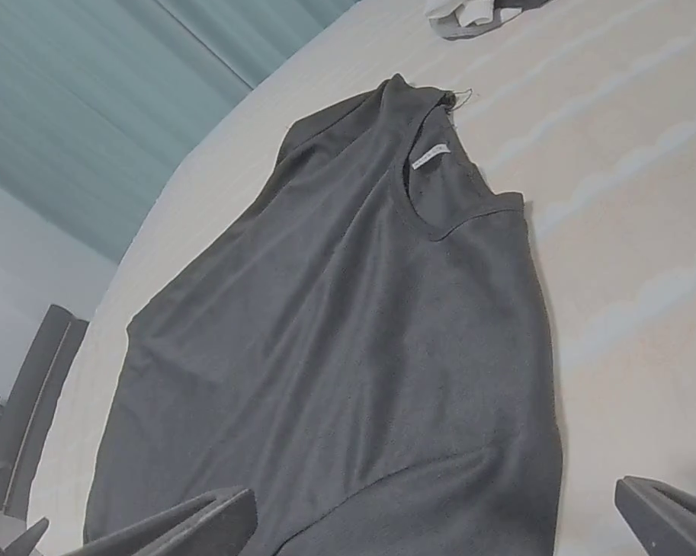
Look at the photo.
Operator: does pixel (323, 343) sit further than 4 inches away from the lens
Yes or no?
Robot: yes
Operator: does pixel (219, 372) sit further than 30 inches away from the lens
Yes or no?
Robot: no
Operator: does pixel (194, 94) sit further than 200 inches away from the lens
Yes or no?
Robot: no
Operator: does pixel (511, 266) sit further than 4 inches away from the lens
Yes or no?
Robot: yes
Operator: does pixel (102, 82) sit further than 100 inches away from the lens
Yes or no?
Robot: no
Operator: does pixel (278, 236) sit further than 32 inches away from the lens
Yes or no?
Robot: no
